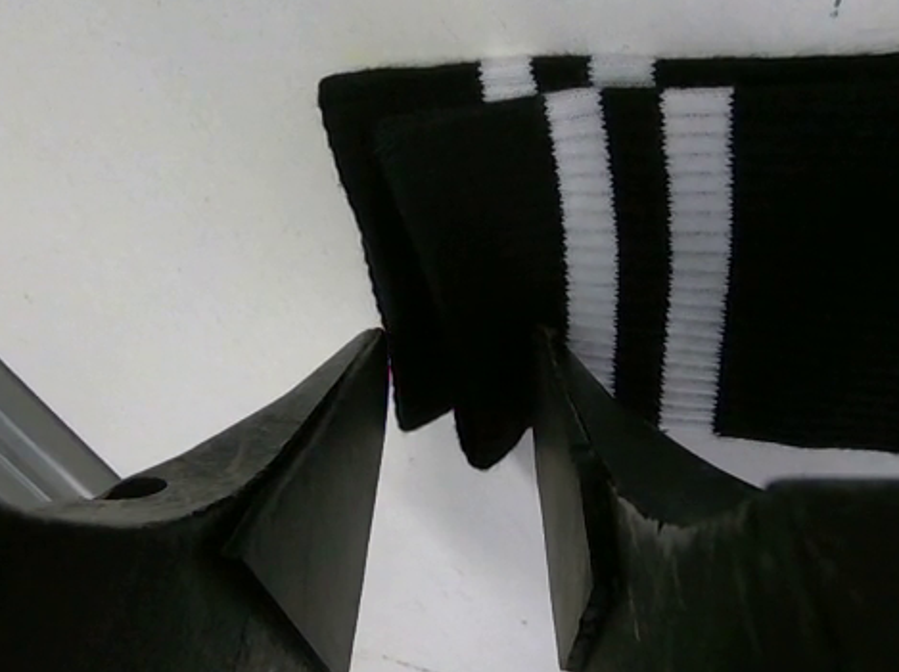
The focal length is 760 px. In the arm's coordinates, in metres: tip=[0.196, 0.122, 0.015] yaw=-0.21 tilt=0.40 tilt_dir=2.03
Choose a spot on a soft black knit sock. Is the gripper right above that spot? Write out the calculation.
Soft black knit sock: at (464, 257)
Where the gripper would land: (456, 348)
Error right in the picture ≈ 0.001 m
Error up in the picture ≈ 0.022 m
Picture right, in the arm's axes = (cos(yaw), sin(yaw)) = (cos(-0.21), sin(-0.21)) = (0.978, -0.208)
Picture up, in the arm's axes = (-sin(yaw), cos(yaw)) = (0.208, 0.978)
Move = error right × picture right + error up × picture up = 0.001 × (0.978, -0.208) + 0.022 × (0.208, 0.978) = (0.006, 0.021) m
Target = tip + move = (0.196, 0.122) + (0.006, 0.021) = (0.202, 0.143) m
Distance to move = √(0.006² + 0.021²) = 0.022 m
Lined up (within 0.02 m)? 0.022 ≥ 0.02, so no
